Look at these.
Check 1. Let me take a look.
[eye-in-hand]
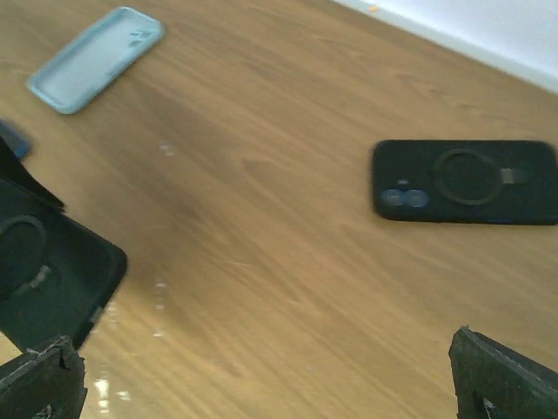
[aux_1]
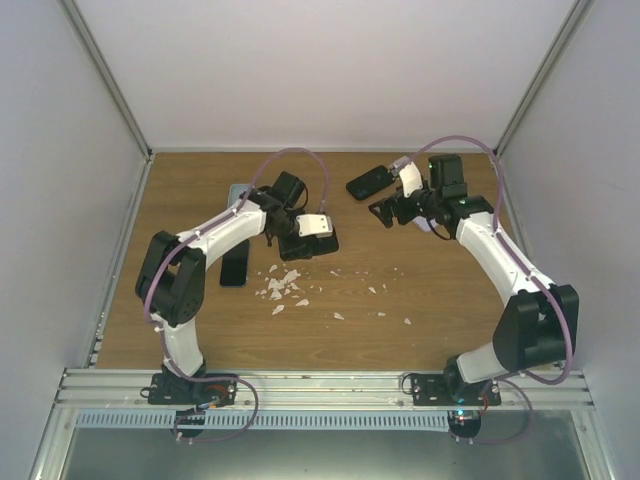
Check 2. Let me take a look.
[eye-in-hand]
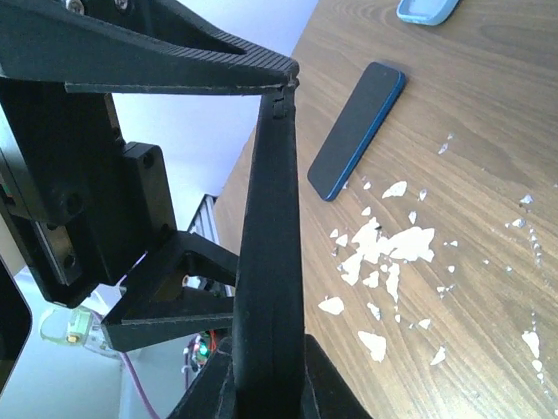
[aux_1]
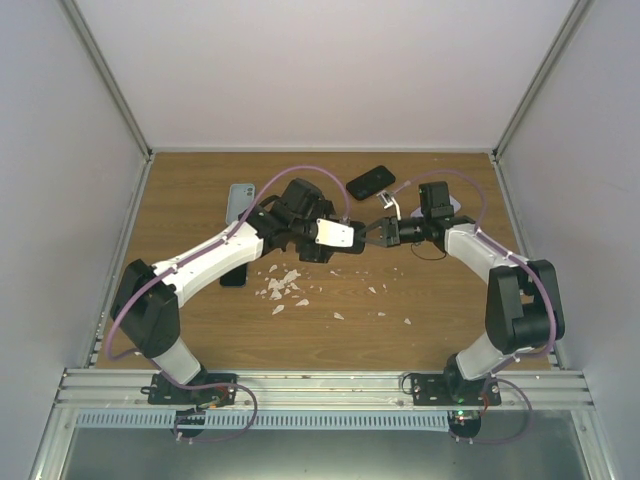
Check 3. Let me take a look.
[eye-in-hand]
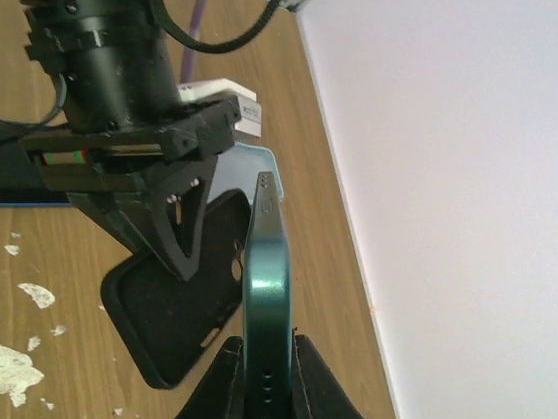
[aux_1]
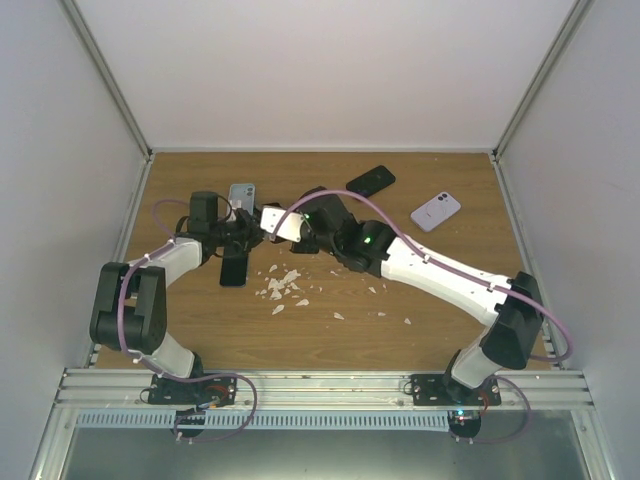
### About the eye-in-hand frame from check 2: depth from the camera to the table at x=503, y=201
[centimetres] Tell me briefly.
Close to 25.4cm.

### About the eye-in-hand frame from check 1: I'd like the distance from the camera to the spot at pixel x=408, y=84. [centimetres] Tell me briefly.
The spot at pixel x=408, y=84 sits about 38.9cm away.

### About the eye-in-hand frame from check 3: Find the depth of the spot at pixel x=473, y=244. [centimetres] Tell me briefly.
50.7cm from the camera.

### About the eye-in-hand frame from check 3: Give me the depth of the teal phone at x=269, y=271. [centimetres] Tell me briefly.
The depth is 7.1cm.

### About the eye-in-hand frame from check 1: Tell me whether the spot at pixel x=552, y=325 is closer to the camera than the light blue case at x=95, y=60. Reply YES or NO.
YES

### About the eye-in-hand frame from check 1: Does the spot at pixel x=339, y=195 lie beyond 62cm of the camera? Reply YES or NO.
NO

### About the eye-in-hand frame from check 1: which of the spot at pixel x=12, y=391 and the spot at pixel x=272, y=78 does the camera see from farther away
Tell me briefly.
My answer is the spot at pixel x=272, y=78.

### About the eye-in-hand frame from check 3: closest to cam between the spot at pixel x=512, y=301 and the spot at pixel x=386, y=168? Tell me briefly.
Closer: the spot at pixel x=512, y=301

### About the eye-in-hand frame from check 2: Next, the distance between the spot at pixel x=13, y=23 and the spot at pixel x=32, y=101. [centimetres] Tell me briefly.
That's roughly 2.7cm.

